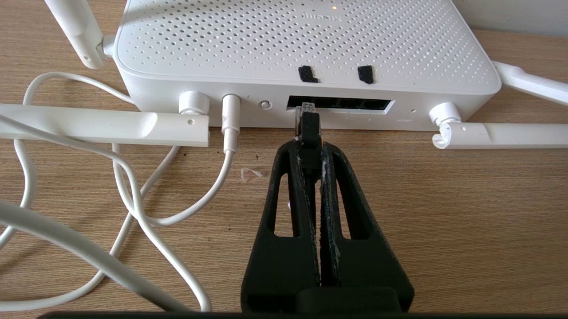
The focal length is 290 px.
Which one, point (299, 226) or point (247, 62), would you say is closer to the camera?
point (299, 226)

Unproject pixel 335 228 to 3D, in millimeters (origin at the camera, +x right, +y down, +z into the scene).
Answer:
(15, 19, 83)

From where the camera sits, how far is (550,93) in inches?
5.59

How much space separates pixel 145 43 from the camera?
0.127m

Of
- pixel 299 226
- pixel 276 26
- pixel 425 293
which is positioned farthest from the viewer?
pixel 276 26

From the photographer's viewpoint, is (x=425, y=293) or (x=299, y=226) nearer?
(x=299, y=226)

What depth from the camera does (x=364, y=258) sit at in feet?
0.249

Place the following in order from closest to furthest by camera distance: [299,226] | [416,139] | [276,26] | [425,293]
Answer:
[299,226] → [425,293] → [276,26] → [416,139]

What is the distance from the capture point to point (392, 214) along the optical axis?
5.57 inches

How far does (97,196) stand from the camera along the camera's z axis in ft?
0.410

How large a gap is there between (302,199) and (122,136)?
75 mm

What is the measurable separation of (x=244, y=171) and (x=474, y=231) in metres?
0.119

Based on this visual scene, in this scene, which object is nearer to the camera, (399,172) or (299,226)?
(299,226)

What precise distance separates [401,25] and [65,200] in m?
0.190

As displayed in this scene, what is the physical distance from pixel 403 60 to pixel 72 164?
167mm

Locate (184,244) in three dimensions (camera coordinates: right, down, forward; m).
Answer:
(-0.042, 0.035, 0.121)

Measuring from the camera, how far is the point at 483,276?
0.435 feet

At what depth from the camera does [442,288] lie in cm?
12.7

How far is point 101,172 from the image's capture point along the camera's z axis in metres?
0.131

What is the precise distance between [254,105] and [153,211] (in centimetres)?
6.6

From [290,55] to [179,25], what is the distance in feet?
0.177

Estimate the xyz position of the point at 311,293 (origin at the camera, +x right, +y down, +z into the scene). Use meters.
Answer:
(0.006, 0.029, 0.063)

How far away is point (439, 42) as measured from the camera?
0.160 meters
